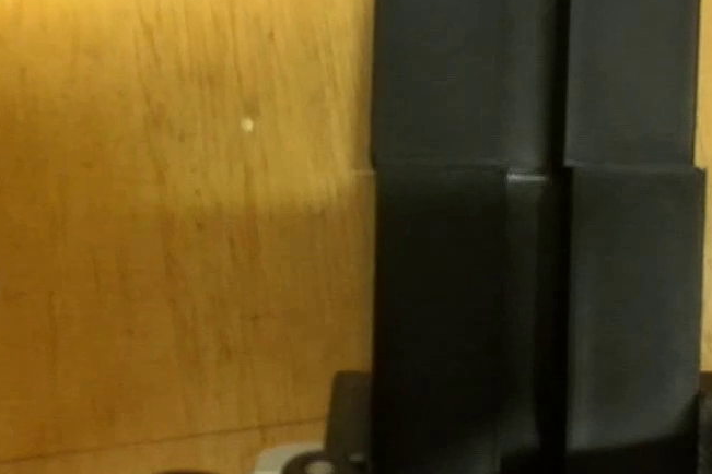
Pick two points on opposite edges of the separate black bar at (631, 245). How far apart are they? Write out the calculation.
Physical span ≈ 2.4 cm
Edges: (569, 245), (702, 246)
Apparent span = √((702 - 569)² + (246 - 245)²) = 133 px
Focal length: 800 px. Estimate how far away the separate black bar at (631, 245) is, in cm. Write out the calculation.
Distance = focal length × physical span / apparent span = 800 × 2.4 / 133 = 14.4 cm
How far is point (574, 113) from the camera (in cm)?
14.3
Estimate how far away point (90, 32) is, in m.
0.17
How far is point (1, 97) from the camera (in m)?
0.17
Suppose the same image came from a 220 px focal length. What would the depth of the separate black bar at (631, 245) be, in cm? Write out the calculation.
Distance = focal length × physical span / apparent span = 220 × 2.4 / 133 = 4.0 cm
